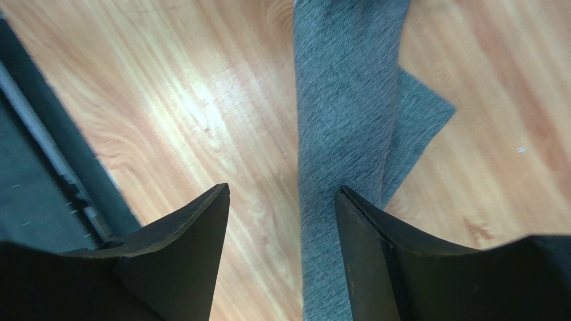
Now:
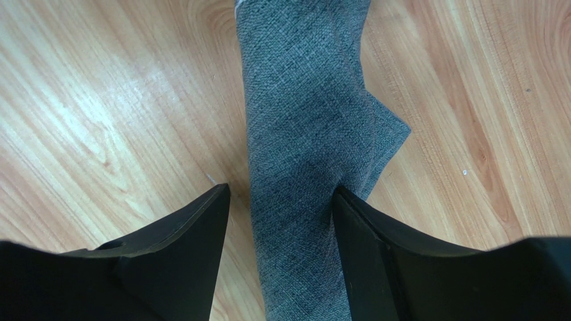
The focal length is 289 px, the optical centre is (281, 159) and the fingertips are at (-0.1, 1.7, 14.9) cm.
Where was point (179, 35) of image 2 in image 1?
[260, 36]
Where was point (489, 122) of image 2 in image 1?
[549, 99]
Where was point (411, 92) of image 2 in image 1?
[456, 73]
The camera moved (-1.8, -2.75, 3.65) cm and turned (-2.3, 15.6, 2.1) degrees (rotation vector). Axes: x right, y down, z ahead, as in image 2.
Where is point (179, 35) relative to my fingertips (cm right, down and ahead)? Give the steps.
In image 1: (260, 36)
Lens distortion: small
Corrected for the turn = (260, 36) rotated by (2.3, -15.6, -2.1) degrees = (171, 16)
Parallax in y = 16 - 35 = -19 px
Pixels from centre = 16 - 159 = -143 px
Depth = (focal length · move down - pixels from centre · move ahead) / parallax = (289 · (-2.75) - (-143) · 3.65) / (-19) = (-794.75 - (-521.95)) / (-19) = -272.8 / (-19) = 14.4 cm
Right of the camera = (x - centre x) · depth / focal length = (179 - 281) · 14.4 / 289 = -5.1 cm
Down from the camera = (y - centre y) · depth / focal length = (35 - 159) · 14.4 / 289 = -6.2 cm
Offset = (right, down, depth) - fingertips = (-5.1, -6.2, 14.4) - (-0.1, 1.7, 14.9) = (-5.0, -7.9, -0.5) cm
Would the fingertips close on that exact spot? no
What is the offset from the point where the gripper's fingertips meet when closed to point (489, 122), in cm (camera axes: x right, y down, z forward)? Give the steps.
In image 1: (549, 99)
Lens distortion: small
Corrected for the turn = (549, 99) rotated by (2.3, -15.6, -2.1) degrees = (429, 92)
Parallax in x = 429 - 489 = -60 px
Pixels from centre = 429 - 281 = 148 px
Depth = (focal length · move right - pixels from centre · move ahead) / parallax = (289 · (-1.8) - 148 · 3.65) / (-60) = (-520.2 - 540.2) / (-60) = -1060.4 / (-60) = 17.7 cm
Right of the camera ≈ 12.9 cm
Down from the camera ≈ -2.3 cm
Offset = (right, down, depth) - fingertips = (12.9, -2.3, 17.7) - (-0.1, 1.7, 14.9) = (13.0, -4.0, 2.8) cm
Would the fingertips close on that exact spot? no
